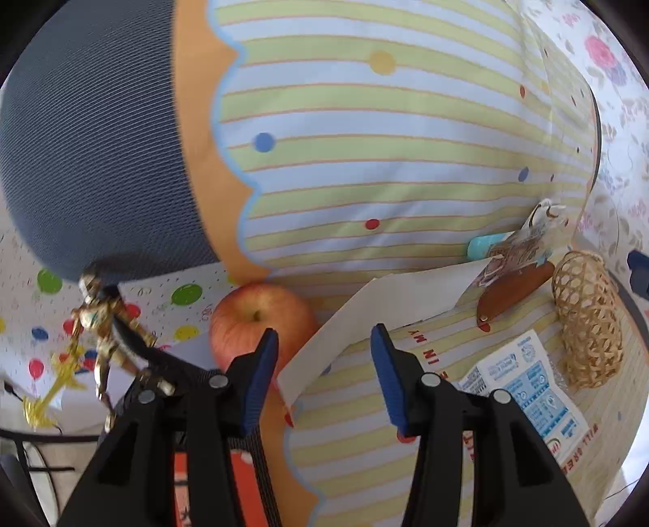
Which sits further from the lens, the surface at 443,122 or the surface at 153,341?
The surface at 153,341.
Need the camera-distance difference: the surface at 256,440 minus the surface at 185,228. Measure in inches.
0.8 in.
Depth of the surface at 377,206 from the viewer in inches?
5.5 in.
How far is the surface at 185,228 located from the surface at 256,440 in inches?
5.7 in.
